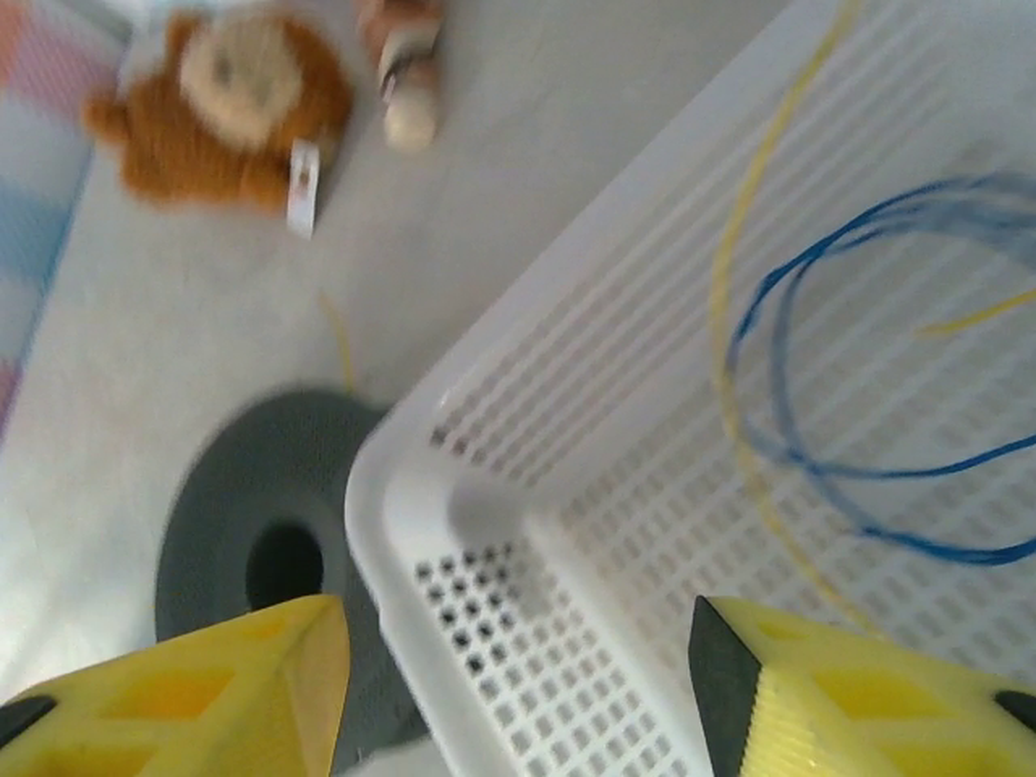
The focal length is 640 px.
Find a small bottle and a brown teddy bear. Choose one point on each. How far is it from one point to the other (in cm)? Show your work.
Small bottle: at (397, 28), depth ≈ 40.8 cm
Brown teddy bear: at (206, 130), depth ≈ 44.3 cm
Gap in the image plane ≈ 15.0 cm
Depth gap = 44.3 − 40.8 = 3.5 cm
Distance = √(gap in the image plane² + depth gap²) = √(15.0² + 3.5²) = 15.4 cm
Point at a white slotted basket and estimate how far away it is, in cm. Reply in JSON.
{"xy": [547, 502], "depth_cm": 33.4}
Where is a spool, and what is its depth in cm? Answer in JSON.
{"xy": [253, 541], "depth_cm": 34.0}
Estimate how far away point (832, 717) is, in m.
0.060
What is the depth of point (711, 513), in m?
0.296
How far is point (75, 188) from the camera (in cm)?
69.1
